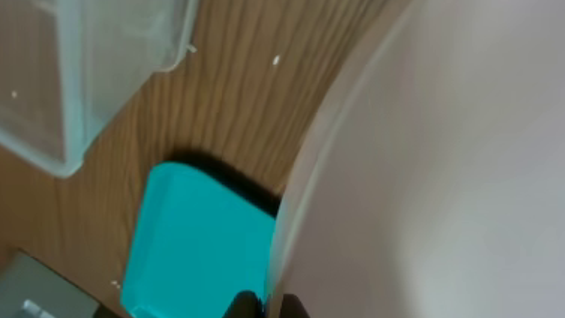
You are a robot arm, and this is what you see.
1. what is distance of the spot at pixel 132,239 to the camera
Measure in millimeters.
Approximately 543 mm
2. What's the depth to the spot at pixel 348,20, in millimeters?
Approximately 243 mm
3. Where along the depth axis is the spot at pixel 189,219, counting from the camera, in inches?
Approximately 17.6 in
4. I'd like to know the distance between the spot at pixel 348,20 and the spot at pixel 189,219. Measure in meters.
Approximately 0.267 m
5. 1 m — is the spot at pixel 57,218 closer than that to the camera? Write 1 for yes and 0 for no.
1
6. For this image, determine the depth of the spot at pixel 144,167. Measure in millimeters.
Approximately 429 mm
